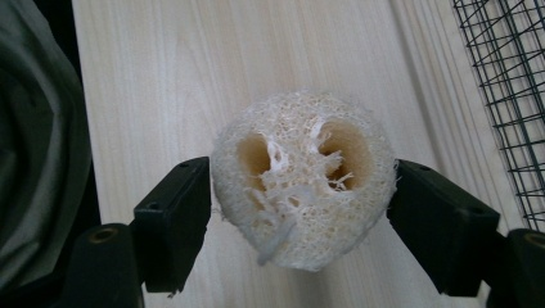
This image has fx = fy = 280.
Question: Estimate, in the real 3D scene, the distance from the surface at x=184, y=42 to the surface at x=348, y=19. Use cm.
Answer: 10.9 cm

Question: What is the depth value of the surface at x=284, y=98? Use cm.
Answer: 8.7 cm

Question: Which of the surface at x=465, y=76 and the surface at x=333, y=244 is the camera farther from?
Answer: the surface at x=465, y=76

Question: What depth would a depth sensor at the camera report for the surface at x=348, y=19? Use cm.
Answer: 18.0 cm

